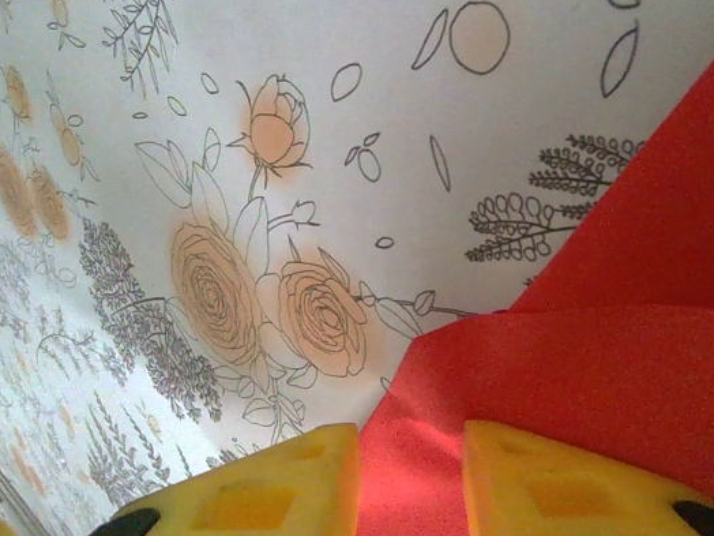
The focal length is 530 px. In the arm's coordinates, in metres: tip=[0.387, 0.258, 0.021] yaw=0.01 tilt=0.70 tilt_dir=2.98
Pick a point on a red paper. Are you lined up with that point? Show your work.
Red paper: at (706, 388)
Spot straight below the gripper: (425, 436)
Gap right in the image ≈ 0.042 m
Gap up in the image ≈ 0.029 m
Image right, in the arm's axes = (cos(yaw), sin(yaw)) = (cos(0.01), sin(0.01)) = (1.000, 0.010)
Image up, in the arm's axes = (-sin(yaw), cos(yaw)) = (-0.010, 1.000)
Move = gap right × image right + gap up × image up = 0.042 × (1.000, 0.010) + 0.029 × (-0.010, 1.000) = (0.042, 0.029) m
New position = tip + move = (0.387, 0.258) + (0.042, 0.029) = (0.429, 0.287) m
Length of the move = √(0.042² + 0.029²) = 0.051 m
Lined up (within 0.02 m)? 0.051 ≥ 0.02, so no
